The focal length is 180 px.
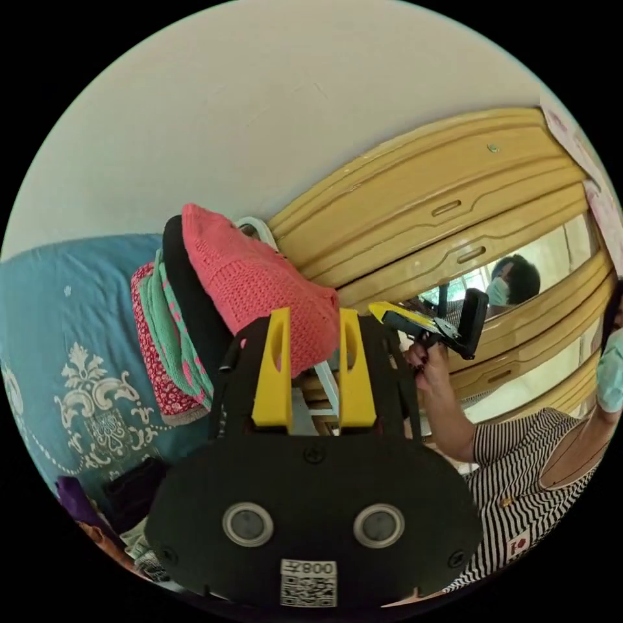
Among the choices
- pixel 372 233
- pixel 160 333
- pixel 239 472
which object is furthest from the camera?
pixel 372 233

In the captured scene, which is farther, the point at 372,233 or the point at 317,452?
the point at 372,233

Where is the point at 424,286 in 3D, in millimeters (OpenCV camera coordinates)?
(288, -78, 413)

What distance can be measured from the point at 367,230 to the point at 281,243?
319mm

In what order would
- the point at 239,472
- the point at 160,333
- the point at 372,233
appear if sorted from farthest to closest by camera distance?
1. the point at 372,233
2. the point at 160,333
3. the point at 239,472

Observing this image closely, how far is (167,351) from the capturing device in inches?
11.09

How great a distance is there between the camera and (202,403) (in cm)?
31.5

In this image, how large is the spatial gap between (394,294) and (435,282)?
11.4cm

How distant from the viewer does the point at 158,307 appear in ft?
0.928

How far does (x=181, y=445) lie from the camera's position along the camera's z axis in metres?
0.325

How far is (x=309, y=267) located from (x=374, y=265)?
21.3 cm

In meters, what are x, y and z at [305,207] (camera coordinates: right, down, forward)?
(-0.025, -0.377, 0.565)

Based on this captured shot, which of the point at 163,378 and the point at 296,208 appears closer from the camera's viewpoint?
the point at 163,378

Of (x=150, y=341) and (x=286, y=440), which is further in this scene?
(x=150, y=341)

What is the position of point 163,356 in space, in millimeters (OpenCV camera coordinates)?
(-304, 82, 290)

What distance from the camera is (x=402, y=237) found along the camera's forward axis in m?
0.419

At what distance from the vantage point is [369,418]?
6.2cm

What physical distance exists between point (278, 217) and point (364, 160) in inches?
14.61

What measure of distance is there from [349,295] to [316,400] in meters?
0.390

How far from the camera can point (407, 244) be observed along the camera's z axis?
0.413 meters

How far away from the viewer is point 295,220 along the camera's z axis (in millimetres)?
590

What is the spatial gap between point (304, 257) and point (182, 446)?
67.6 cm

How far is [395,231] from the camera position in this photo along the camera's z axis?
42.8cm
